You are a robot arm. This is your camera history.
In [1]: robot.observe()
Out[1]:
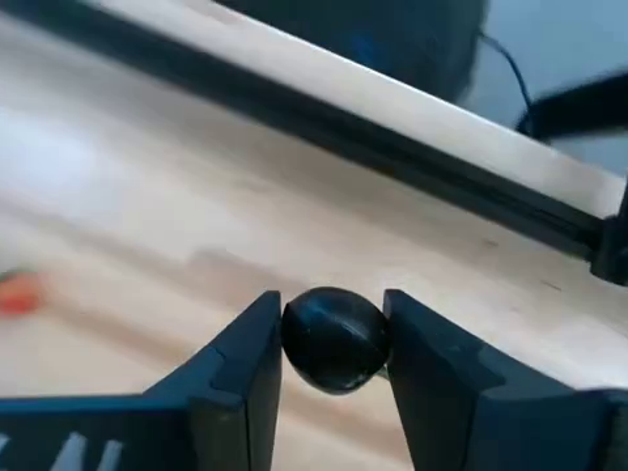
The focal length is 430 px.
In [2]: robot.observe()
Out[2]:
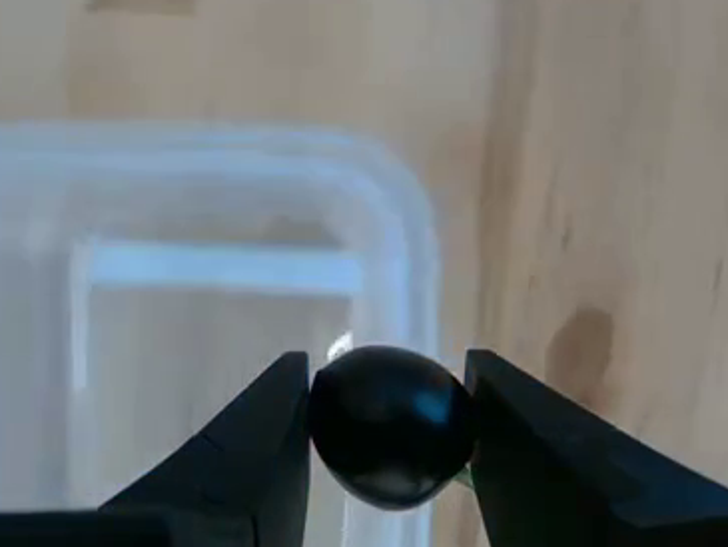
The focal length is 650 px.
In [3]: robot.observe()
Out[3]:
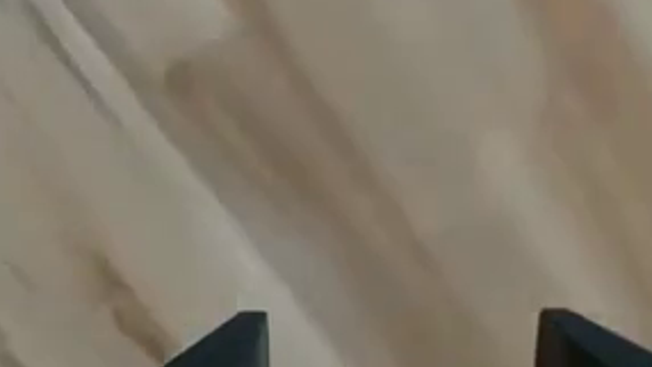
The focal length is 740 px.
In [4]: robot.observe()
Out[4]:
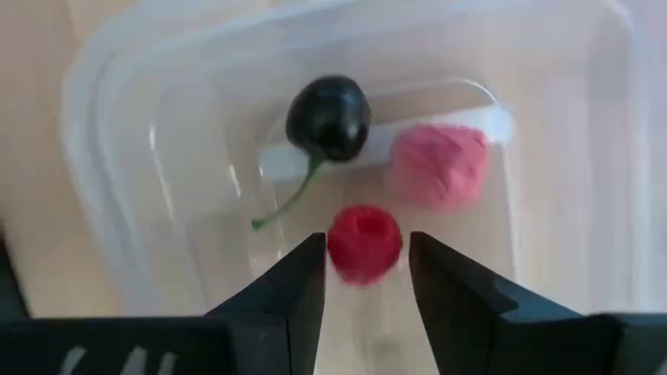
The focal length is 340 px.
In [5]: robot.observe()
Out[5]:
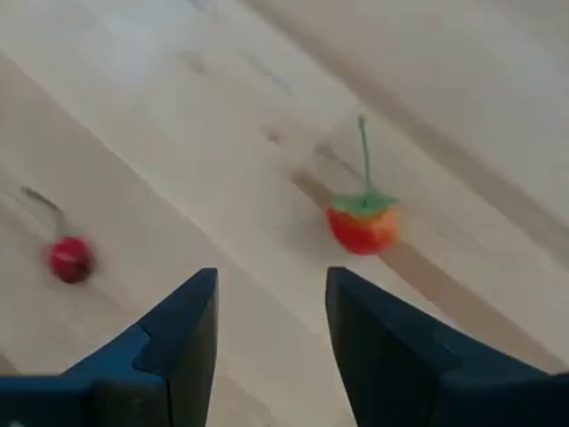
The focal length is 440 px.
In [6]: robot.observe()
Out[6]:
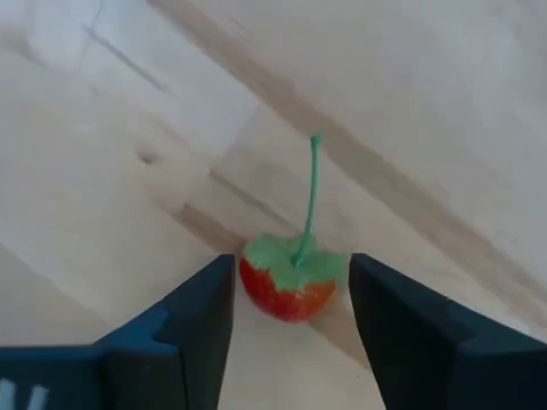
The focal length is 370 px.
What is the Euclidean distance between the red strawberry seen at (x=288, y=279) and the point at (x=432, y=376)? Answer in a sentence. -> The 3D distance between the red strawberry seen at (x=288, y=279) and the point at (x=432, y=376) comes to 1.7 in.
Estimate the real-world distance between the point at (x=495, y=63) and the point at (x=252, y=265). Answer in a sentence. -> The estimated distance from the point at (x=252, y=265) to the point at (x=495, y=63) is 3.2 in.
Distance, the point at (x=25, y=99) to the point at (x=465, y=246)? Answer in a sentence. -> From the point at (x=25, y=99) to the point at (x=465, y=246) it is 5.0 in.
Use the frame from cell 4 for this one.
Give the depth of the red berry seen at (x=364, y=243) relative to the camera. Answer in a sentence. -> The range from the camera to the red berry seen at (x=364, y=243) is 4.0 in.
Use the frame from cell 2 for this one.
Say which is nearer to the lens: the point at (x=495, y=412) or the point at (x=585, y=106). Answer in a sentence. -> Checking the point at (x=495, y=412) against the point at (x=585, y=106), the one with less depth is the point at (x=495, y=412).
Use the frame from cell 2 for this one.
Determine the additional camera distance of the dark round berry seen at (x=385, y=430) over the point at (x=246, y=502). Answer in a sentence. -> The extra depth of the dark round berry seen at (x=385, y=430) over the point at (x=246, y=502) is 1.2 in.
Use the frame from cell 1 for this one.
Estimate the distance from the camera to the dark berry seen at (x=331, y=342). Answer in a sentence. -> The camera is separated from the dark berry seen at (x=331, y=342) by 3.7 in.
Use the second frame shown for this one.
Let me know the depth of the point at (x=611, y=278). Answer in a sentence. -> From the lens, the point at (x=611, y=278) is about 6.8 in away.
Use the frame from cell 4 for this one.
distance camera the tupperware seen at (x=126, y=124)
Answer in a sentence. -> In camera coordinates, the tupperware seen at (x=126, y=124) has a depth of 4.3 in.
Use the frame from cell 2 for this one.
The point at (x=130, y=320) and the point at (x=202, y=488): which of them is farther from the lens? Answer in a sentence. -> Between the point at (x=130, y=320) and the point at (x=202, y=488), the greater distance from the camera belongs to the point at (x=130, y=320).
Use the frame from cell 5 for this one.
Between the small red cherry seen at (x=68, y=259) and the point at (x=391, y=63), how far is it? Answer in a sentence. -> Measured in 3D, the distance from the point at (x=391, y=63) to the small red cherry seen at (x=68, y=259) is 6.2 in.
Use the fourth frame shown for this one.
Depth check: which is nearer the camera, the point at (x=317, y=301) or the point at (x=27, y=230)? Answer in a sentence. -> The point at (x=317, y=301) and the point at (x=27, y=230) differ in depth, and the closer of them is the point at (x=317, y=301).
